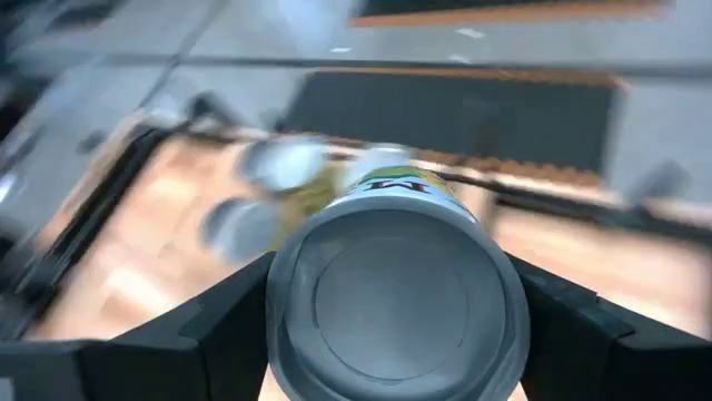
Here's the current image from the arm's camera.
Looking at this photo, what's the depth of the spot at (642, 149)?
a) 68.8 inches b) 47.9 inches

b)

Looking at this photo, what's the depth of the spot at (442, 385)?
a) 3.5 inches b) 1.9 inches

a)

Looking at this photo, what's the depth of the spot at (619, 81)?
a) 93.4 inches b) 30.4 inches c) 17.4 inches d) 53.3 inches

d)

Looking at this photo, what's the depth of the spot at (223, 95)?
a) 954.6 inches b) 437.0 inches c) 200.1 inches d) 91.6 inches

d)

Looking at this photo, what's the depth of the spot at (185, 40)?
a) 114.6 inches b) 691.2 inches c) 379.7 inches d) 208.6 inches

a)

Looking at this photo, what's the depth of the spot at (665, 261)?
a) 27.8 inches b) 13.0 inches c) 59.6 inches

b)

